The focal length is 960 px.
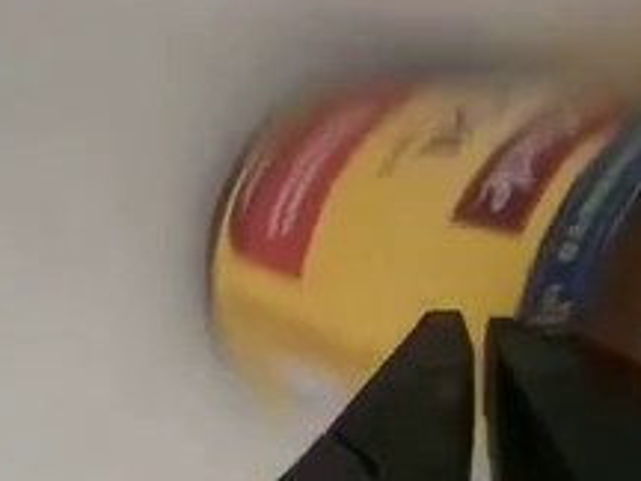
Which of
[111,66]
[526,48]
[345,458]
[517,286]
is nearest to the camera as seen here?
[345,458]

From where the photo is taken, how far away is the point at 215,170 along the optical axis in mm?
193

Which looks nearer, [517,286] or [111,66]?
[517,286]

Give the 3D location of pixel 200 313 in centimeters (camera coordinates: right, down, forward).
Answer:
(-2.3, 1.4, 19.4)

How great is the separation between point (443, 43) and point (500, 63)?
1.7 cm

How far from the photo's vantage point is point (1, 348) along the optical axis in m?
0.18

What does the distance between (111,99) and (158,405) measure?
0.06m

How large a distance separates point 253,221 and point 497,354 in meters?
0.08

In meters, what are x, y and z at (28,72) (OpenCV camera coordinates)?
(-0.051, -0.030, 0.173)

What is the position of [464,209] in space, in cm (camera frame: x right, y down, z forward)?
(2.0, -0.4, 13.1)

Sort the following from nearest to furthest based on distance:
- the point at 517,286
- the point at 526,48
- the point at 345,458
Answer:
the point at 345,458 < the point at 517,286 < the point at 526,48

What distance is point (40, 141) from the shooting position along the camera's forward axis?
0.576 ft

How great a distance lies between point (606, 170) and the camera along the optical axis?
0.12 m

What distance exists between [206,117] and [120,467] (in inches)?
2.73

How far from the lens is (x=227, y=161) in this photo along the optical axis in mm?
194

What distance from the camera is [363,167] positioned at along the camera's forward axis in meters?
0.15

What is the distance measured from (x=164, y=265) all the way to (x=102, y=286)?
0.041 ft

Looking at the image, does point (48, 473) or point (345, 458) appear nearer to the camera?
point (345, 458)

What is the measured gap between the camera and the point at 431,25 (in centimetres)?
21.3

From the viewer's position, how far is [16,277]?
0.578ft

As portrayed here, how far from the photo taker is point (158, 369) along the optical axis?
19.1 centimetres

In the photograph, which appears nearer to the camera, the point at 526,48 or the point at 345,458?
the point at 345,458

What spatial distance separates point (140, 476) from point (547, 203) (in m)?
0.11
